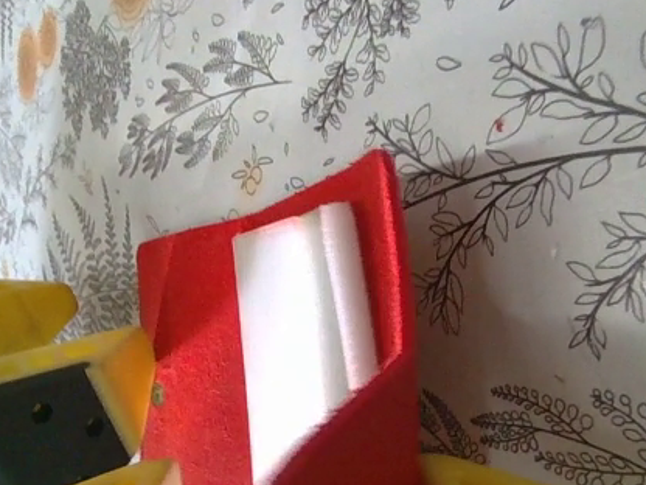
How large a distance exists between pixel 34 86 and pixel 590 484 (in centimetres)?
32.2

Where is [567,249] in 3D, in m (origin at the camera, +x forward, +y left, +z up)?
(0.099, -0.039, -0.001)

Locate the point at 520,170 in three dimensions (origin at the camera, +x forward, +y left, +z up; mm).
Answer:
(104, -33, 12)

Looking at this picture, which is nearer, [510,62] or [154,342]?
[510,62]

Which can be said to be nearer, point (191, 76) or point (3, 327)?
point (191, 76)

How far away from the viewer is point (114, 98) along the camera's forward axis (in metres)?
0.237

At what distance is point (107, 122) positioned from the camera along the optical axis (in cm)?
24.4

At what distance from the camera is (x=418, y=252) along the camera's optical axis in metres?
0.122

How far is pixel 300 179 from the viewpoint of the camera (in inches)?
5.89

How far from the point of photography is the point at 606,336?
0.094m

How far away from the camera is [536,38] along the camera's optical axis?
10.1cm

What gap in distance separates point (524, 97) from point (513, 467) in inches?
2.51

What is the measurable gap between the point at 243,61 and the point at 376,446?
0.390ft

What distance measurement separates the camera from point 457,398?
11.6cm

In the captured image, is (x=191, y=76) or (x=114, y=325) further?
(x=114, y=325)

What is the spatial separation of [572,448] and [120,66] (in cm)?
20.5

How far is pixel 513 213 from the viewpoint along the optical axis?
10.6 centimetres
